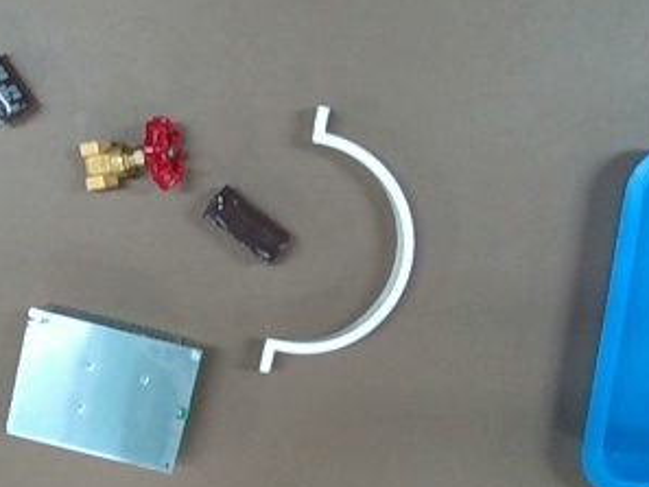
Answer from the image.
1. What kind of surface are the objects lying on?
A plain brownish-grey surface
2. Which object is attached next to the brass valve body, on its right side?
A red handwheel
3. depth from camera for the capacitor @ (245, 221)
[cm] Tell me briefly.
The scene depth at the capacitor @ (245, 221) is 61.7 cm.
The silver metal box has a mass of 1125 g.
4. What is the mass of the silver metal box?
1125 g
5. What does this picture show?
A brass valve with a red handle, a white curved bracket, a silver metal box, two dark cylindrical parts and part of a blue bin lie on a plain brownish-grey surface.
